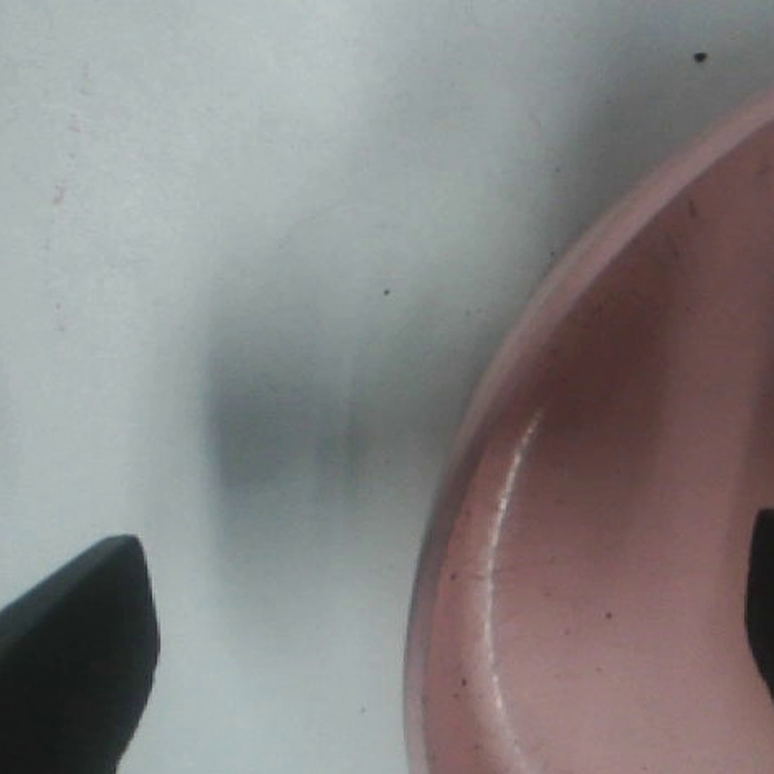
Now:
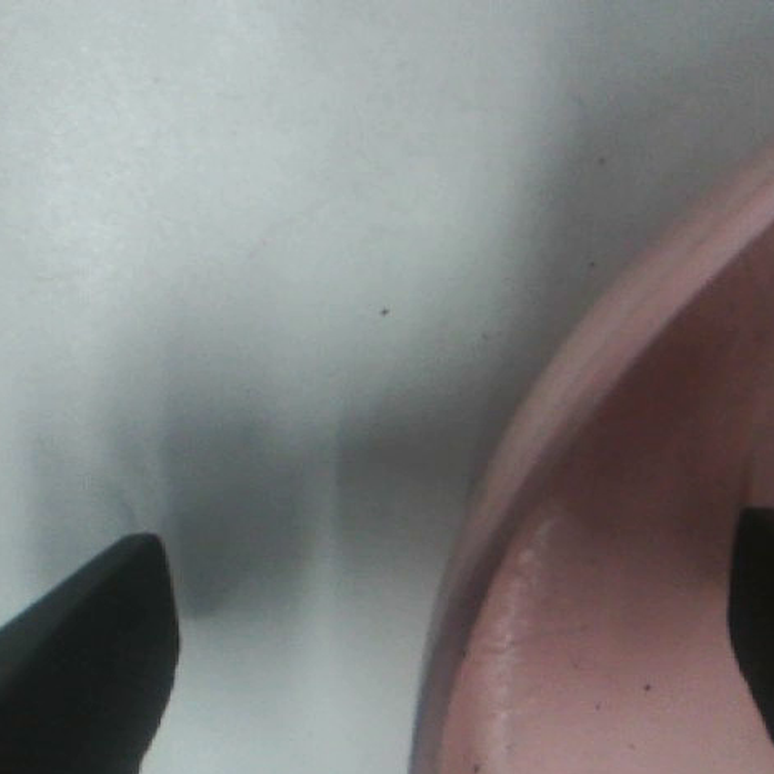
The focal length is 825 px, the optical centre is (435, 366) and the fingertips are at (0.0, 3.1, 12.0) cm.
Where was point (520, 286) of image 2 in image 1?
[494, 271]
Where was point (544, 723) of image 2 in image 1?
[523, 645]
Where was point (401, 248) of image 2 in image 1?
[399, 240]
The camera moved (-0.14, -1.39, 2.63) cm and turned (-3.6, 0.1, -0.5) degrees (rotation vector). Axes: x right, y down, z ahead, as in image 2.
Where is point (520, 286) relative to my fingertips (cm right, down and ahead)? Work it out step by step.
Match in image 1: (494, 271)
Lens distortion: small
With the camera's turn undone = (494, 271) rotated by (3.6, -0.1, 0.5) degrees = (494, 219)
Parallax in y = 219 − 286 = -67 px
Pixels from centre = 219 − 366 = -147 px
Depth = (focal length × move down − pixels from centre × move ahead) ÷ parallax = (825 × (-1.39) − (-147) × 2.63) ÷ (-67) = (-1146.75 − (-386.61)) ÷ (-67) = -760.14 ÷ (-67) = 11.3 cm
Right of the camera = (x − centre x) × depth ÷ focal length = (520 − 435) × 11.3 ÷ 825 = 1.2 cm
Down from the camera = (y − centre y) × depth ÷ focal length = (286 − 366) × 11.3 ÷ 825 = -1.1 cm
Offset = (right, down, depth) − fingertips = (1.2, -1.1, 11.3) − (0.0, 3.1, 12.0) = (1.2, -4.2, -0.7) cm
Between the fingers? no
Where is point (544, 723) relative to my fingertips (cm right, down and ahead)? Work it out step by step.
Match in image 1: (523, 645)
Lens distortion: small
With the camera's turn undone = (523, 645) rotated by (3.6, -0.1, 0.5) degrees = (518, 589)
Parallax in y = 589 − 723 = -134 px
Pixels from centre = 589 − 366 = 223 px
Depth = (focal length × move down − pixels from centre × move ahead) ÷ parallax = (825 × (-1.39) − 223 × 2.63) ÷ (-134) = (-1146.75 − 586.49) ÷ (-134) = -1733.24 ÷ (-134) = 12.9 cm
Right of the camera = (x − centre x) × depth ÷ focal length = (544 − 435) × 12.9 ÷ 825 = 1.7 cm
Down from the camera = (y − centre y) × depth ÷ focal length = (723 − 366) × 12.9 ÷ 825 = 5.6 cm
Offset = (right, down, depth) − fingertips = (1.7, 5.6, 12.9) − (0.0, 3.1, 12.0) = (1.7, 2.5, 0.9) cm
Between the fingers? no
